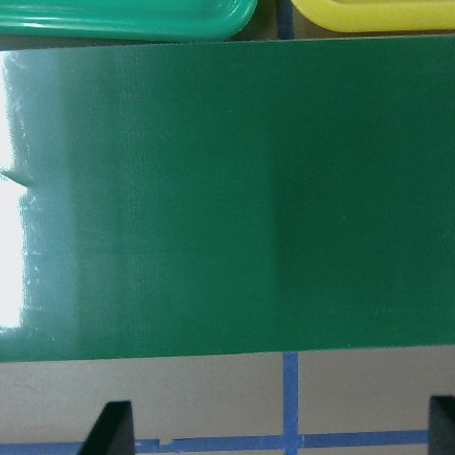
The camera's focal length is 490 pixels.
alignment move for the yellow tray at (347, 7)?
4.4 cm to the right, 16.6 cm up
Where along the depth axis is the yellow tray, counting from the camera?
25.8 cm
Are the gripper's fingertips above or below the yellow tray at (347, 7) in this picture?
below
